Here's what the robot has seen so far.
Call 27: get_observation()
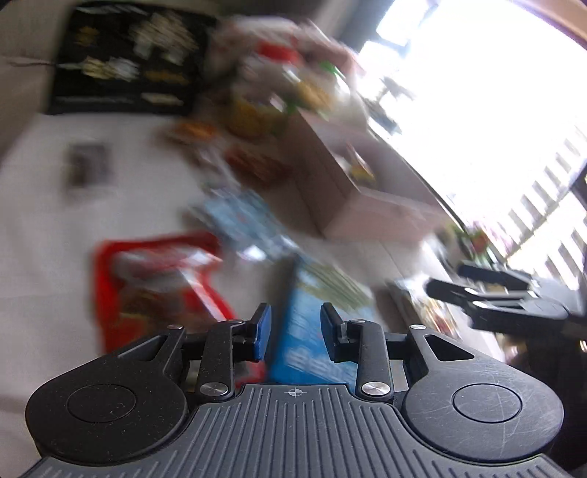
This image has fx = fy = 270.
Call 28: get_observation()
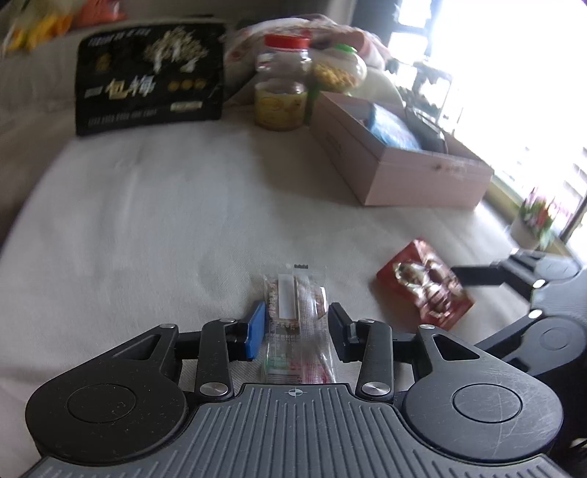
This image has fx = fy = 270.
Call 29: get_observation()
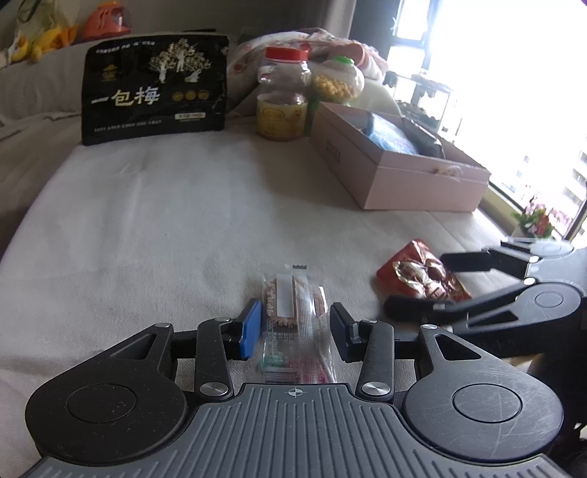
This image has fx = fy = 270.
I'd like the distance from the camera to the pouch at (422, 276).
~19.2 centimetres

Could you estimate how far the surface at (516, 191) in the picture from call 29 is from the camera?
~166.1 centimetres

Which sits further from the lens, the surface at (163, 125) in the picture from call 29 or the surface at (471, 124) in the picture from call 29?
the surface at (471, 124) in the picture from call 29

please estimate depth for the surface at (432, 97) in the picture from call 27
~213.8 centimetres

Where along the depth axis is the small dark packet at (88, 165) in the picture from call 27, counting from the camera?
~21.2 centimetres

